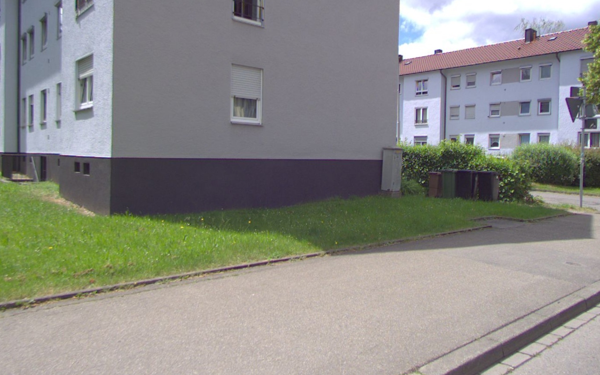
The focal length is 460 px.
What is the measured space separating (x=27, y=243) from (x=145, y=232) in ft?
5.38

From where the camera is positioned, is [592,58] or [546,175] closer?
[546,175]

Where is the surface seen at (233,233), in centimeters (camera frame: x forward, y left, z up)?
(725, 103, -70)

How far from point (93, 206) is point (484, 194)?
35.9 ft

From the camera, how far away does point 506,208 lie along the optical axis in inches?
467

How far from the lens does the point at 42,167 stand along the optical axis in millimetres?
17369

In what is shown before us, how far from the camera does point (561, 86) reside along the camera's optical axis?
35.2m

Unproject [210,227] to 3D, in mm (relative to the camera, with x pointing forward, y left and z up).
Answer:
(8069, 1562, -667)

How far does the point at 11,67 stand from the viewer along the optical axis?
20095 mm

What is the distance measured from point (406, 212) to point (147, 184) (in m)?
5.81

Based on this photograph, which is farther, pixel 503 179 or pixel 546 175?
pixel 546 175

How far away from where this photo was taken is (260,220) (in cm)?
941

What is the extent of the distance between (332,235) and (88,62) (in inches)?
294

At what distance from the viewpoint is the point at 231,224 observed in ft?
28.6

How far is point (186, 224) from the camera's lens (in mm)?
8199

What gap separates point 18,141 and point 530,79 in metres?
35.5

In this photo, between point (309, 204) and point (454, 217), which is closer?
point (454, 217)

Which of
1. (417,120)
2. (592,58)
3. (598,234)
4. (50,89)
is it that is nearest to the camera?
(598,234)

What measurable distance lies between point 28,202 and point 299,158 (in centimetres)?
667

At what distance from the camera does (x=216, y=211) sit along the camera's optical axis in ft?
34.0

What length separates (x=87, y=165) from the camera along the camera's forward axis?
10913 millimetres

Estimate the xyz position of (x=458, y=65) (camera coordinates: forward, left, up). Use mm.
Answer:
(41403, -14185, 10533)

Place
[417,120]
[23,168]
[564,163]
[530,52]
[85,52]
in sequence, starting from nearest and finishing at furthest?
[85,52] → [23,168] → [564,163] → [530,52] → [417,120]
